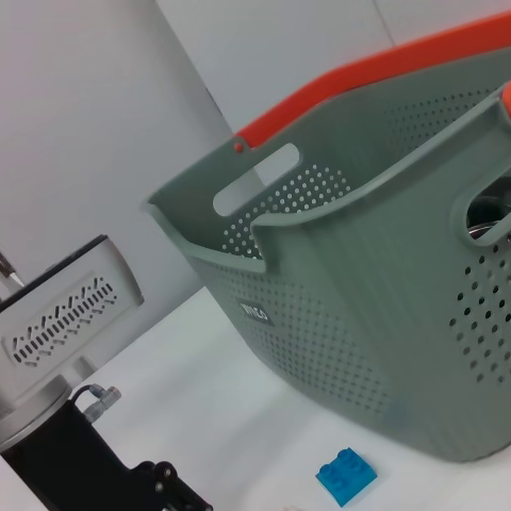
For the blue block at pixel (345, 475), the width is 3.1 centimetres.
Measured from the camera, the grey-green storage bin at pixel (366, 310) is 34.8 centimetres away.
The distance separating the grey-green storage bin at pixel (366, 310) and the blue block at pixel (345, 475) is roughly 13.9 centimetres.
